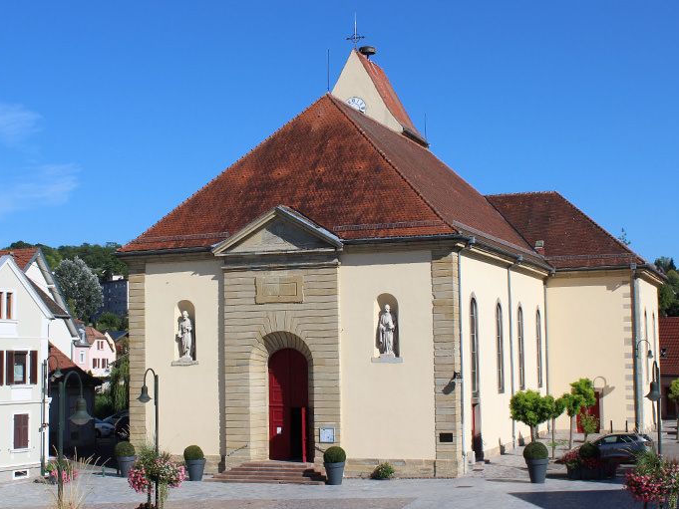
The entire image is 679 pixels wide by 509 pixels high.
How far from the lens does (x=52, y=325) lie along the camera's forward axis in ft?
184

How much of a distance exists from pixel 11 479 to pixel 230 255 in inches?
464

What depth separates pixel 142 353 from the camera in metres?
37.7

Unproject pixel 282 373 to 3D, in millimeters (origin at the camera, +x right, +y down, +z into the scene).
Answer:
(-1999, 4174, 36236)

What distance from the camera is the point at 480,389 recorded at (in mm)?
36367

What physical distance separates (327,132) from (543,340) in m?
15.4

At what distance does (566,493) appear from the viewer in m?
29.2

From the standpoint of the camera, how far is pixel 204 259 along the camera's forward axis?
121 feet

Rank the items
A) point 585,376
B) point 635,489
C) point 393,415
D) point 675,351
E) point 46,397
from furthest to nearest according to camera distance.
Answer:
point 675,351 → point 585,376 → point 46,397 → point 393,415 → point 635,489

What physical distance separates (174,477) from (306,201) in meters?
14.6

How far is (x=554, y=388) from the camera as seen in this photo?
157 feet

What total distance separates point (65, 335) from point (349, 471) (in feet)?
92.7

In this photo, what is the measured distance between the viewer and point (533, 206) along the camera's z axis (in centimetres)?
5214

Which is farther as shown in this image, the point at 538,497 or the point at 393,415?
the point at 393,415

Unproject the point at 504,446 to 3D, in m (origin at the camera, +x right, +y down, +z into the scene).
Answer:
(6.22, 7.27, 38.86)

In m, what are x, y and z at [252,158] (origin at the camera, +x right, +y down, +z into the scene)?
(-3.38, -3.73, 40.09)

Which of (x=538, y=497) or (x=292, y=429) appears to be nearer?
(x=538, y=497)

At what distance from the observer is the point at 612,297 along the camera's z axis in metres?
47.3

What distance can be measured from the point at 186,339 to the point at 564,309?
19.2 metres

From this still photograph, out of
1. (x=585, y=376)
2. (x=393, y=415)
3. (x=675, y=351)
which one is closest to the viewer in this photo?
(x=393, y=415)

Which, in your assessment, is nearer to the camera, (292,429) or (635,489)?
(635,489)

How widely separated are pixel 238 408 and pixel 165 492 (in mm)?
11482

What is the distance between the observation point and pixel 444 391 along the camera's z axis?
3313 cm
